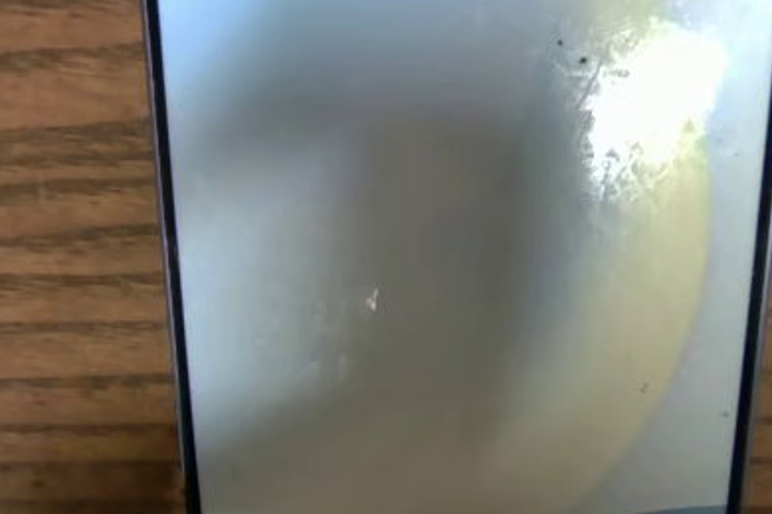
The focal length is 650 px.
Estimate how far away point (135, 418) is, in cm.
9.4
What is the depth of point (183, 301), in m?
0.089
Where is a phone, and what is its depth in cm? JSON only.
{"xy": [470, 157], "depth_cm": 8.3}
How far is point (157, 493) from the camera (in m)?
0.096
